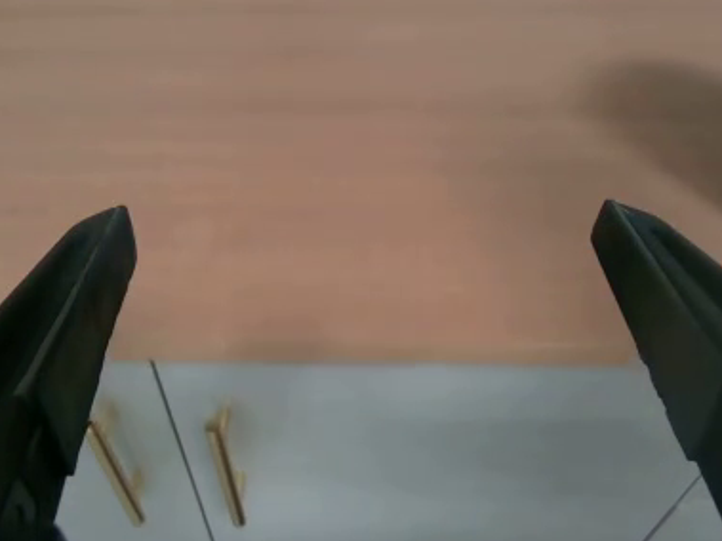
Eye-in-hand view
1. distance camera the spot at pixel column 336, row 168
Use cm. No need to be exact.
45
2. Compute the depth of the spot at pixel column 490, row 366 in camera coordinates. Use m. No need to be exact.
0.34
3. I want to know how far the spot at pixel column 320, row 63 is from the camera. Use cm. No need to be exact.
57
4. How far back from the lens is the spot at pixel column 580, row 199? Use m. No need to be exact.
0.43
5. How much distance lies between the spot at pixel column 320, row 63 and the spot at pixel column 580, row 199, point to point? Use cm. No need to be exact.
27
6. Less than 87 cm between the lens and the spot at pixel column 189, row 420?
yes
